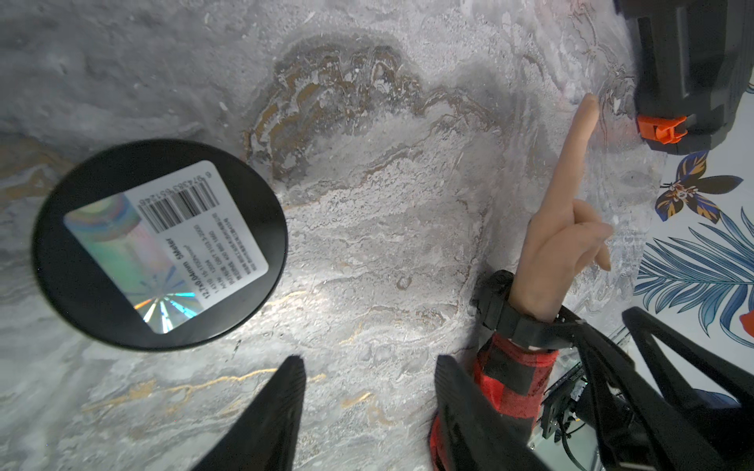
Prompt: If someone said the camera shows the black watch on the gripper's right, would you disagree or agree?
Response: agree

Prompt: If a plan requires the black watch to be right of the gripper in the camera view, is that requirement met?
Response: yes

